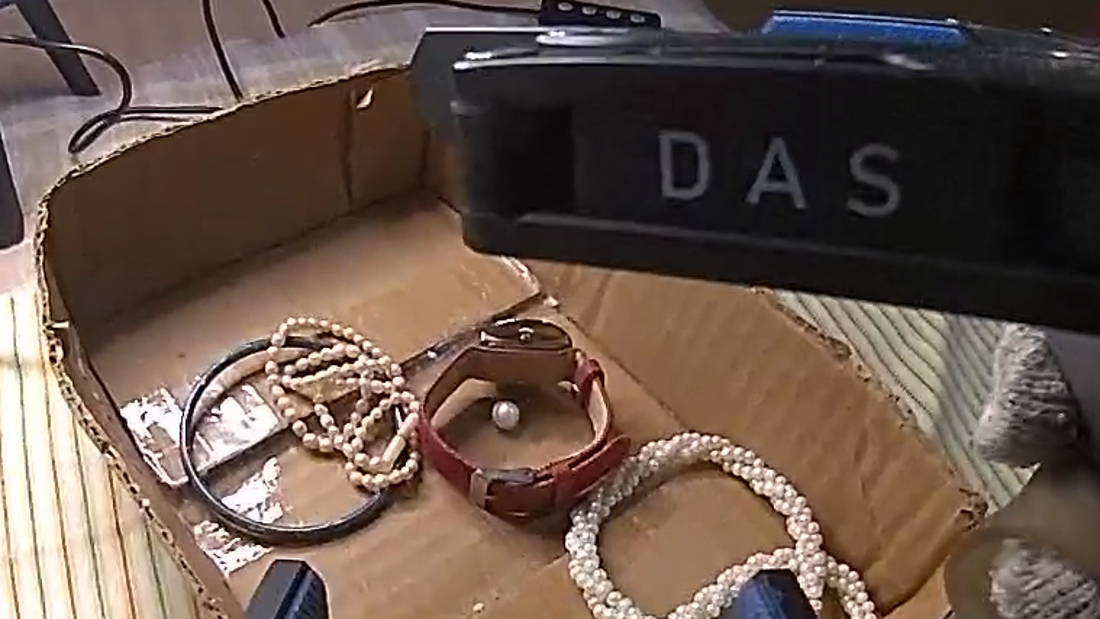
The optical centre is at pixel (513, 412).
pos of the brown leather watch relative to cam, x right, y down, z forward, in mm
(0, -1, 284)
